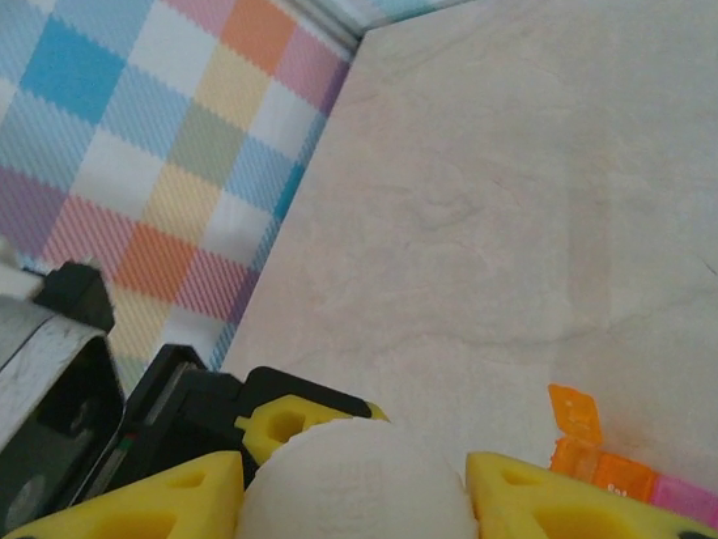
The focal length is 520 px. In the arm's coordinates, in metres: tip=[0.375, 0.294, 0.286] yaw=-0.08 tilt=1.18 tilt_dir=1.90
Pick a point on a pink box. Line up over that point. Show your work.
Pink box: pixel (675, 495)
Going straight down, the gripper lands at: (350, 482)
Offset right in the image: about -0.009 m (measured parallel to the ground, though from here the point appears right of the landing spot)
Offset up in the image: about 0.027 m (measured parallel to the ground, though from here the point appears below the landing spot)
Image right, in the arm's axes = (cos(yaw), sin(yaw)) = (cos(-0.08), sin(-0.08)) = (0.997, -0.080)
Image up, in the arm's axes = (-sin(yaw), cos(yaw)) = (0.080, 0.997)
Move = offset right * image right + offset up * image up = -0.009 * (0.997, -0.080) + 0.027 * (0.080, 0.997) = (-0.007, 0.028) m
Goal = tip + move = (0.375, 0.294) + (-0.007, 0.028) = (0.368, 0.322) m
Distance to move = sqrt((-0.007)^2 + 0.028^2) = 0.029 m
Lined up already (within 0.02 m)? 0.029 >= 0.02, so no
